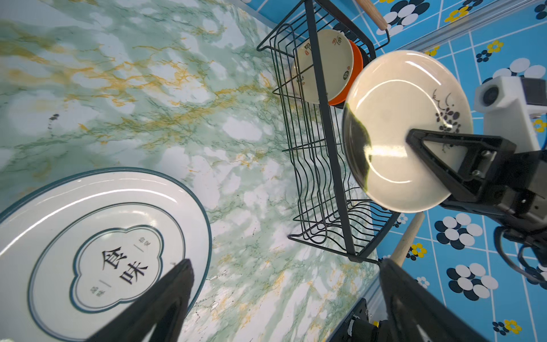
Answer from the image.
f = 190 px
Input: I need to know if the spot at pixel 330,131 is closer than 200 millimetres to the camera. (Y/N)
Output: N
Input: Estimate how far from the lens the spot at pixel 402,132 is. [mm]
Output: I'd say 203 millimetres.
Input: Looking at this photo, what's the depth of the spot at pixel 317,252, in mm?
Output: About 480 millimetres.
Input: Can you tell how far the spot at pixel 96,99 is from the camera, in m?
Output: It's roughly 0.220 metres from the lens.
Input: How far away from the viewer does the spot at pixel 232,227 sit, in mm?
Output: The depth is 323 millimetres.
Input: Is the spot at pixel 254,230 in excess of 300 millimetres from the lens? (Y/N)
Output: Y
